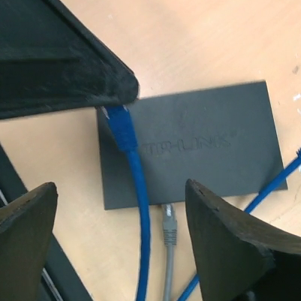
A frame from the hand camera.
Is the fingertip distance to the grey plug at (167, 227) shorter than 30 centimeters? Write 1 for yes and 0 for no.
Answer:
1
